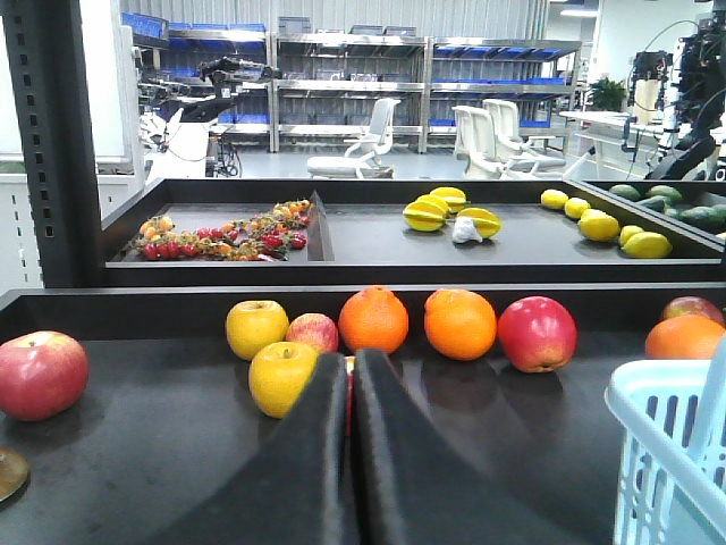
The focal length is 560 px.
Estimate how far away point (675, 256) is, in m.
1.088
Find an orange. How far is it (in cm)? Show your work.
Position in the image: (459, 318)
Opposite edges: (424, 324), (496, 324)
Span in the image = 496 - 424 = 72 px
Physical span ≈ 8.9 cm
Depth = focal length × physical span / span in the image = 560 × 8.9 / 72 = 69.2 cm
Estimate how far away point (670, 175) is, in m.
2.439
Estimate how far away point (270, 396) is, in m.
0.579
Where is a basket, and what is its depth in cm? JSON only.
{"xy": [672, 496], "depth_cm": 34.6}
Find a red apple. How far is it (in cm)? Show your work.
Position in the image: (535, 328)
Opposite edges: (498, 334), (576, 334)
Span in the image = 576 - 498 = 78 px
Physical span ≈ 9.0 cm
Depth = focal length × physical span / span in the image = 560 × 9.0 / 78 = 64.6 cm
